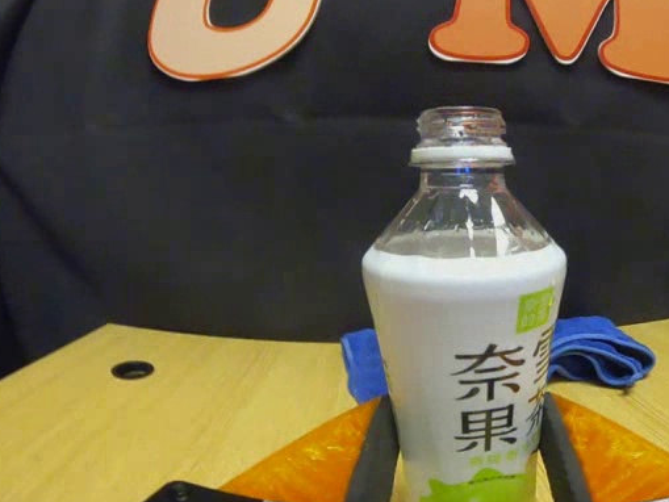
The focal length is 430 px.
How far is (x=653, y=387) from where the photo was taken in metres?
0.324

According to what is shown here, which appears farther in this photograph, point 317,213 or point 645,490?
point 317,213

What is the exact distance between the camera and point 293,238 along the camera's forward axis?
0.520 m

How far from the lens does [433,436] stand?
11.2cm

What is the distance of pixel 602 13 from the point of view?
0.361 meters

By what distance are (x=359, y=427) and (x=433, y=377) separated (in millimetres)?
36

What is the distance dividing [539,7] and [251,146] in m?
0.399

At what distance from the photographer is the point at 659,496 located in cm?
5.9

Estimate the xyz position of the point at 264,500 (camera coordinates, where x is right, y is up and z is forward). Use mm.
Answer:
(-21, -64, 81)

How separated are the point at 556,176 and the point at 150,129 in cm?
52.8

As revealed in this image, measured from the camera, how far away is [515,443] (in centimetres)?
10.8

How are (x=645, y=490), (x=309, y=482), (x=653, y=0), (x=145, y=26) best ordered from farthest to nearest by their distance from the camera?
(x=145, y=26)
(x=653, y=0)
(x=309, y=482)
(x=645, y=490)

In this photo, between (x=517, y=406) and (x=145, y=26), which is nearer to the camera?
(x=517, y=406)

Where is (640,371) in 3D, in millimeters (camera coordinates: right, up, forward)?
(299, -152, 331)

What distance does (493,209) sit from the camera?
99 millimetres

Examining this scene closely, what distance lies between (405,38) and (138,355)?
0.554m

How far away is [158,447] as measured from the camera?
12.26 inches

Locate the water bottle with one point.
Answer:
(465, 354)
